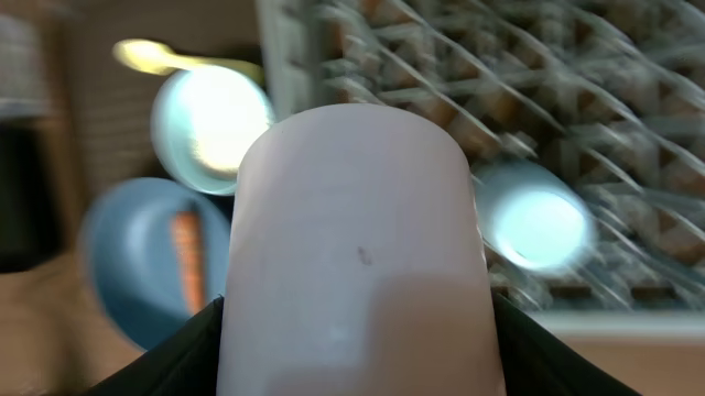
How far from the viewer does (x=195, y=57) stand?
0.371m

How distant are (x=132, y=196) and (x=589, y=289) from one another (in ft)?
1.513

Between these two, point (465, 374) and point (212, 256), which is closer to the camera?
point (465, 374)

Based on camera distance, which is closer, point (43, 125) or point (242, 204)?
point (242, 204)

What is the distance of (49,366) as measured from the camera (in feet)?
1.701

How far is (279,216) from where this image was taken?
0.078 meters

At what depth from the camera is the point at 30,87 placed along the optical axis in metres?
0.428

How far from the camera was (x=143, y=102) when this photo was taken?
0.403 meters

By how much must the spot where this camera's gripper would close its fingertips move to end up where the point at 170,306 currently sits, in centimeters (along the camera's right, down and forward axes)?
(-21.6, 9.9, 33.5)

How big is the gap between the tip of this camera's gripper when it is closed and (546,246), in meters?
0.176

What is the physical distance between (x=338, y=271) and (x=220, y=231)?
1.179 feet

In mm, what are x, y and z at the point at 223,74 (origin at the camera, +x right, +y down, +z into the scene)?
(-117, -113, 330)

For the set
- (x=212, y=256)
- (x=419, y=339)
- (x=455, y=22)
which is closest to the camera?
(x=419, y=339)

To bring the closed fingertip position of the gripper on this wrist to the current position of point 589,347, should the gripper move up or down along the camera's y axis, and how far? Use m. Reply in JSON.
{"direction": "down", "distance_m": 0.106}

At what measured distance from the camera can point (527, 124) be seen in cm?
30.2

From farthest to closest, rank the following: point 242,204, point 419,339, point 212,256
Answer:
point 212,256
point 242,204
point 419,339

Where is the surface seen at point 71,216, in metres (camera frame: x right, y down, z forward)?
(-0.360, 0.026, 0.458)

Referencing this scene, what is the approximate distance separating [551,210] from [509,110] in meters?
0.120

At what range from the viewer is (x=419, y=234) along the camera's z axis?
0.074 m

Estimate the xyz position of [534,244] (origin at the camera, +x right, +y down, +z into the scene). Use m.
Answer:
(0.116, 0.030, 0.222)

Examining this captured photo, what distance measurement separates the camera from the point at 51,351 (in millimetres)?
512

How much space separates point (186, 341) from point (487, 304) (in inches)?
2.51

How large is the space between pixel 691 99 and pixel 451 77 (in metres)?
0.177

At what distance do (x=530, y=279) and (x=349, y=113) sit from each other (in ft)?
0.964

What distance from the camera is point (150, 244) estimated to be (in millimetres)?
425

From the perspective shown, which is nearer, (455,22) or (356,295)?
(356,295)

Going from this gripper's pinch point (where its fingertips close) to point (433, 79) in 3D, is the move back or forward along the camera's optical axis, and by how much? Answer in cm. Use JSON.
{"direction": "forward", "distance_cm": 21.8}
